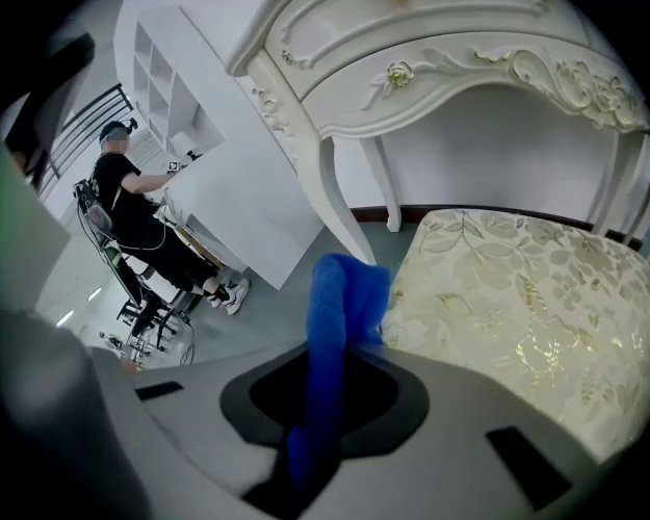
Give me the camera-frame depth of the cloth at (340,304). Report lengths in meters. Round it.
Maybe 0.10 m.

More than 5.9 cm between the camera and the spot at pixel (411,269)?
Yes

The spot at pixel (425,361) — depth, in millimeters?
64 mm from the camera.

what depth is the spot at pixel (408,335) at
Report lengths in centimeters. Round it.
Approximately 9 cm.

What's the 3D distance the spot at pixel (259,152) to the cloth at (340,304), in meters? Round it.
0.87 m

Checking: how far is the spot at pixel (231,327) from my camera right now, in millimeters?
Approximately 923 mm.

